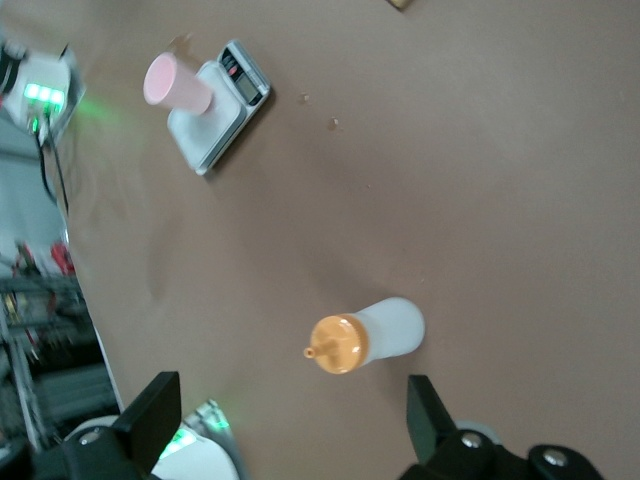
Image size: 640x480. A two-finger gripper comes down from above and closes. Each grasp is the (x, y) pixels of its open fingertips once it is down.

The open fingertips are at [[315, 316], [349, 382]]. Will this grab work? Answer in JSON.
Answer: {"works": true}

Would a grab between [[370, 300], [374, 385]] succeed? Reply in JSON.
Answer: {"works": false, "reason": "slips"}

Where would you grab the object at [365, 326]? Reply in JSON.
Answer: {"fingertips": [[332, 303], [356, 381]]}

